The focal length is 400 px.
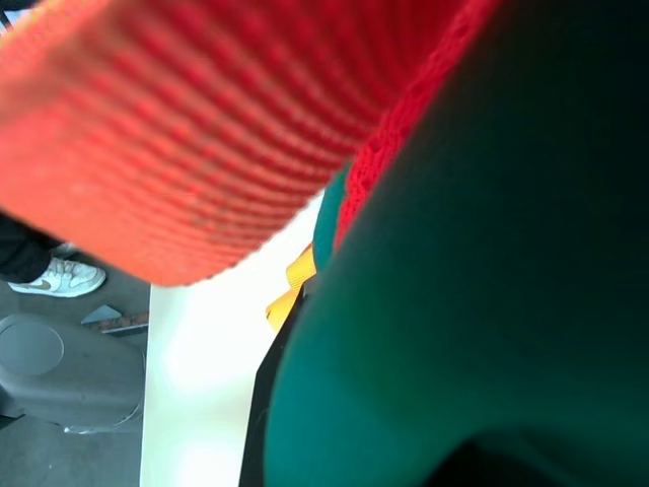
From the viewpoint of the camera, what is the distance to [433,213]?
61 mm

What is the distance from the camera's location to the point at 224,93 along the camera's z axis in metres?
0.062

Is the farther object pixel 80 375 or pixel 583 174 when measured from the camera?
pixel 80 375

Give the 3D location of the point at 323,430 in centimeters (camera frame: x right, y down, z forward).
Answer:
(0.1, 3.4, 7.1)

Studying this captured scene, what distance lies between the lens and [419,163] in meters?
0.064

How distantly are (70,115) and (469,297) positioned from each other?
6.3 cm

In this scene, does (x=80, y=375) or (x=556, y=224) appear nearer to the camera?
(x=556, y=224)

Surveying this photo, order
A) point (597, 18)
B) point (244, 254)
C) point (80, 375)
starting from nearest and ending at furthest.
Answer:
point (597, 18) → point (244, 254) → point (80, 375)

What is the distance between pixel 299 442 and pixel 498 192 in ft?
0.183

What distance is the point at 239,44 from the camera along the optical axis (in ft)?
0.185

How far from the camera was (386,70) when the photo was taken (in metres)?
0.071

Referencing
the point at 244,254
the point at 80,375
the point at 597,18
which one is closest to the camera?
the point at 597,18

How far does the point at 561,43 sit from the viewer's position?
53mm

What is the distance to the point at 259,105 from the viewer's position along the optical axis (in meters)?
0.066

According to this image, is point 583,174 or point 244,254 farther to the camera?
point 244,254

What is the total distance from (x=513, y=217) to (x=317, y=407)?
0.153 feet

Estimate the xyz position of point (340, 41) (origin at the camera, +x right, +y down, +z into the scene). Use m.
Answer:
(0.003, -0.031, 0.062)

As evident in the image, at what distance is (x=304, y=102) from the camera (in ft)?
0.226

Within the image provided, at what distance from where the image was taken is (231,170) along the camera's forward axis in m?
0.073

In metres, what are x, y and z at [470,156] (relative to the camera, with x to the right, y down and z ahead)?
(0.022, -0.013, 0.059)

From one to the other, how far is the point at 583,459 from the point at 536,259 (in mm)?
28

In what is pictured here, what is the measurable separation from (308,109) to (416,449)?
0.195 ft
